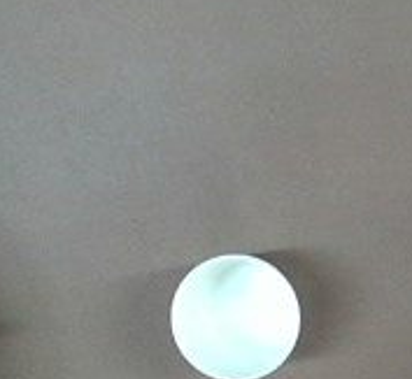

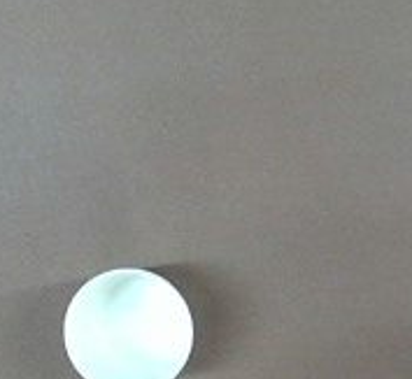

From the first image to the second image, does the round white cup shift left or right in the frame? left
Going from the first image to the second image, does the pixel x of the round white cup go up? no
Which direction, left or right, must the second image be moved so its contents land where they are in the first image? right
